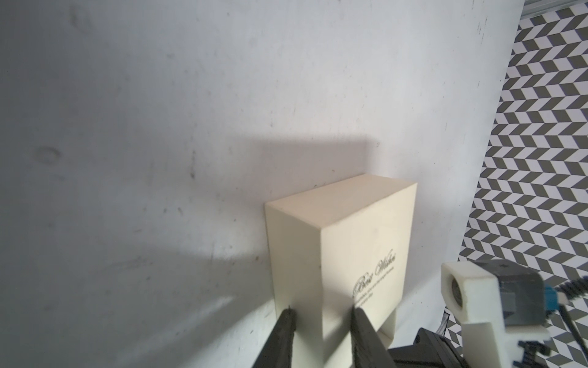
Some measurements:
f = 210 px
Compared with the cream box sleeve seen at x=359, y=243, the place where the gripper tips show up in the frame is lower.
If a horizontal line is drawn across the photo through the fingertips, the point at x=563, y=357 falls below it.
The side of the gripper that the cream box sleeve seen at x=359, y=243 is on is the right.
